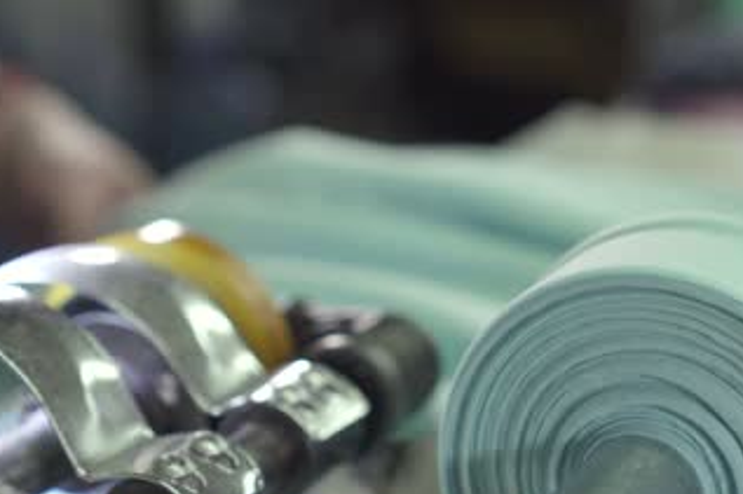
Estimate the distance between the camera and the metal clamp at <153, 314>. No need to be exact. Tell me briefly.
Approximately 62 cm.
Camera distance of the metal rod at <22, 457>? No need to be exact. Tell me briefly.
59 cm or so.
